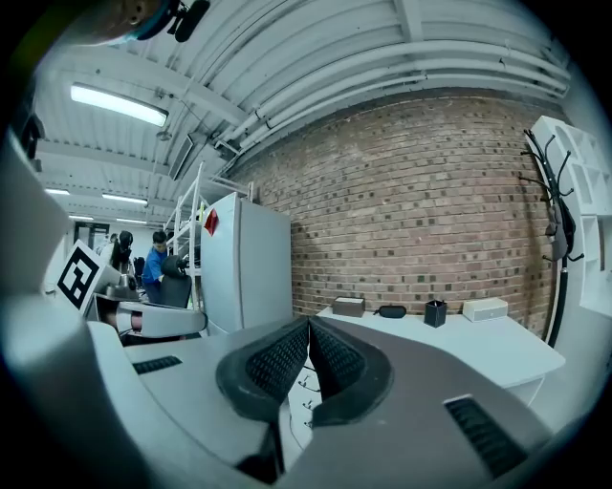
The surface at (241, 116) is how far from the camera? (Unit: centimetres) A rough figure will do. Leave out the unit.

127

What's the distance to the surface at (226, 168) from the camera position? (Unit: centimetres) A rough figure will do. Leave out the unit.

187

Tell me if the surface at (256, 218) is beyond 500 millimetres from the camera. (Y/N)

Y.

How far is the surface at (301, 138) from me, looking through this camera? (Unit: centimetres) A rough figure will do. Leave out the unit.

132

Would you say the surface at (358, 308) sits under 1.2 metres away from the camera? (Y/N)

Y.

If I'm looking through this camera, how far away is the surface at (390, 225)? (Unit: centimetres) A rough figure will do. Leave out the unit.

88

